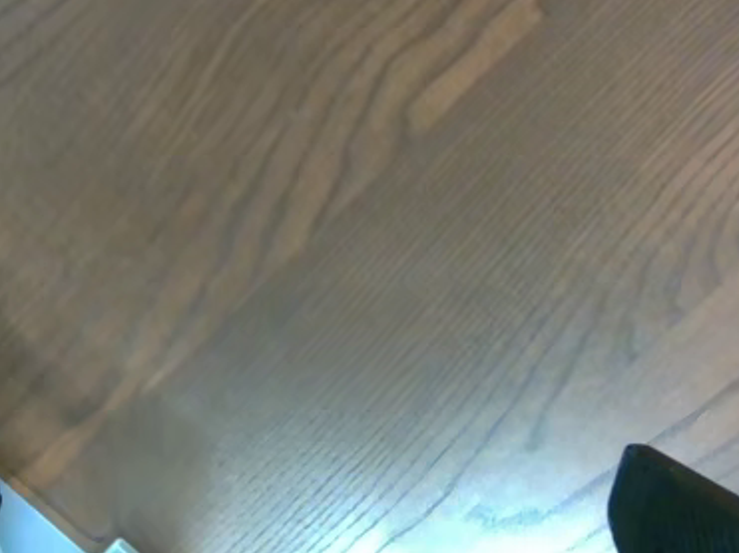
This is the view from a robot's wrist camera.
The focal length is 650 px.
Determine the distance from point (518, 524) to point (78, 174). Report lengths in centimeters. They're about 33.4 centimetres apart.
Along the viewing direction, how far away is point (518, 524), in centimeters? It's roughly 39.5 centimetres from the lens.
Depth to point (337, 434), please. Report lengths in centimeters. It's about 38.6 centimetres away.
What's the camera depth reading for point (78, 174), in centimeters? That's 37.0 centimetres.
